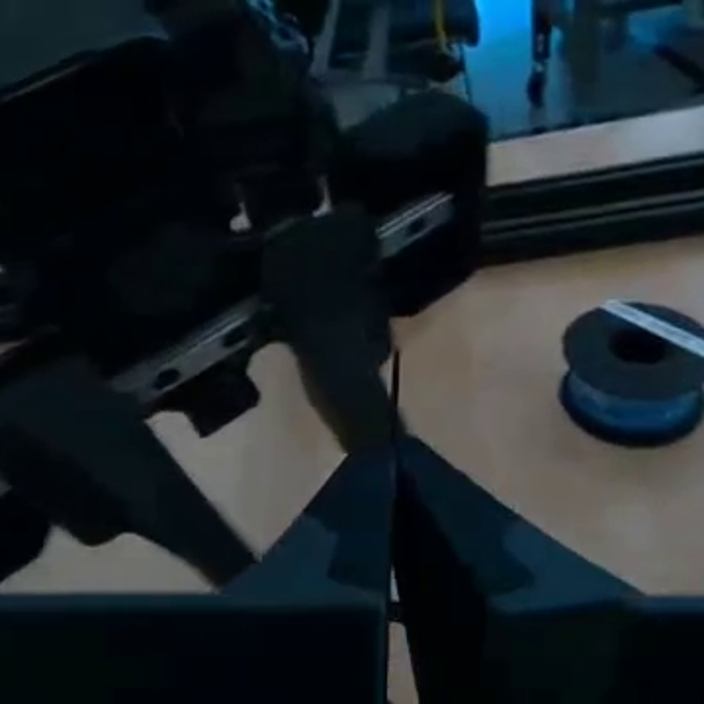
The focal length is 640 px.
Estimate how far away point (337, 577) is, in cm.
6.1
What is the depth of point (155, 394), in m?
0.165
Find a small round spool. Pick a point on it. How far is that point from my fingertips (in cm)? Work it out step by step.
Where the fingertips would meet: pixel (394, 463), depth ~ 10.9 cm
Small round spool: pixel (634, 380), depth ~ 28.5 cm
Ahead = object depth - fingertip depth = 28.5 - 10.9 = 17.6 cm
Right of the fingertips ~ 12.6 cm
Down from the fingertips ~ -0.7 cm
Distance = sqrt(ahead**2 + right**2 + down**2) = sqrt(17.6**2 + 12.6**2 + (-0.7)**2) = 21.7 cm
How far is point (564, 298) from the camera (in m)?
0.388
